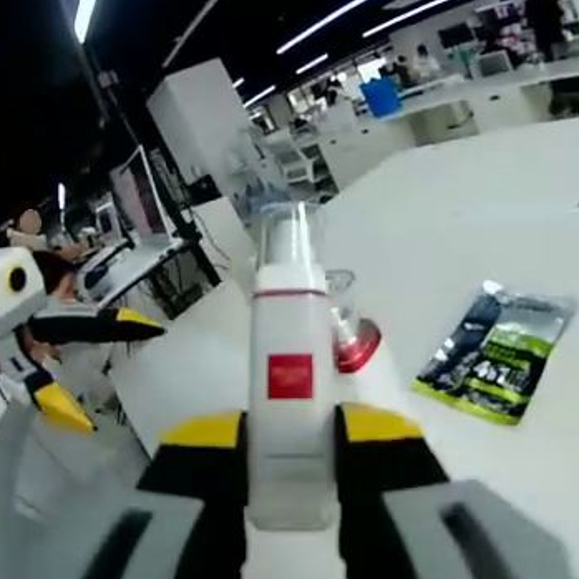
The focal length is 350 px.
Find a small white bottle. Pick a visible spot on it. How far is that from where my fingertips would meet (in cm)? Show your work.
Where the fingertips would meet: pixel (324, 393), depth ≈ 12.8 cm
Small white bottle: pixel (292, 365), depth ≈ 10.6 cm
Forward = object depth − fingertip depth = 10.6 − 12.8 = -2.2 cm
Right of the fingertips ≈ -1.2 cm
Down from the fingertips ≈ -1.9 cm
Distance = √(forward² + right² + down²) = √((-2.2)² + (-1.2)² + (-1.9)²) = 3.1 cm
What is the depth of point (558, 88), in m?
2.164
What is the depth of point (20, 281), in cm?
22.6
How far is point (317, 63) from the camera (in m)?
5.189
